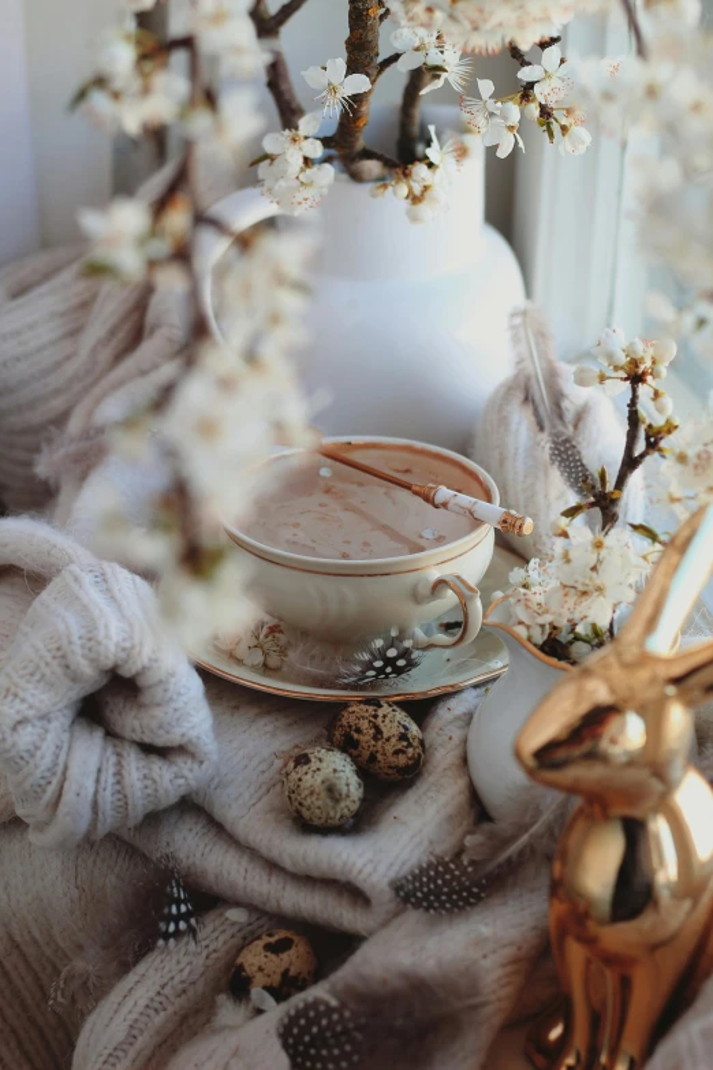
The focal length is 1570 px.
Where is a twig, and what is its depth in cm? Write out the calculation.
Location: (627, 461)
Edges: (605, 532), (639, 380)
Size in the image = sqrt((639 - 605)^2 + (532 - 380)^2) = 156 px
Real size: about 5.6 cm
Depth = focal length * real size / size in the image = 1570 * 5.6 / 156 = 56.4 cm
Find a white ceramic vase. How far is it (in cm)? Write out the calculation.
Location: (402, 308)
Edges: (364, 185), (448, 447)
Size in the image = sqrt((448 - 364)^2 + (447 - 185)^2) = 275 px
Real size: about 12.9 cm
Depth = focal length * real size / size in the image = 1570 * 12.9 / 275 = 73.6 cm
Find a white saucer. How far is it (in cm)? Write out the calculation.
Location: (404, 686)
Edges: (197, 664), (500, 642)
Size in the image = sqrt((500 - 197)^2 + (664 - 642)^2) = 304 px
Real size: about 12.1 cm
Depth = focal length * real size / size in the image = 1570 * 12.1 / 304 = 62.5 cm
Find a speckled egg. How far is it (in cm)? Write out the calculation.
Location: (380, 739)
Edges: (336, 716), (422, 763)
Size in the image = sqrt((422 - 336)^2 + (763 - 716)^2) = 98 px
Real size: about 3.6 cm
Depth = focal length * real size / size in the image = 1570 * 3.6 / 98 = 57.7 cm
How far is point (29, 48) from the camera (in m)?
0.863
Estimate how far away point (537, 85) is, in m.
0.564
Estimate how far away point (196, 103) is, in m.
0.380
